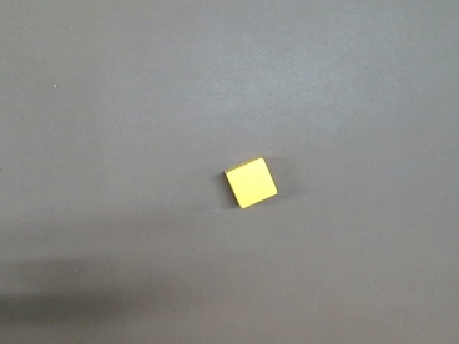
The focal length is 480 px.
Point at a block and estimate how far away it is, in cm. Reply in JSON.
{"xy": [252, 183], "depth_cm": 61.6}
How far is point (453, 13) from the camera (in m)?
0.623
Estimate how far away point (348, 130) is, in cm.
64.5
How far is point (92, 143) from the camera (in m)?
0.644
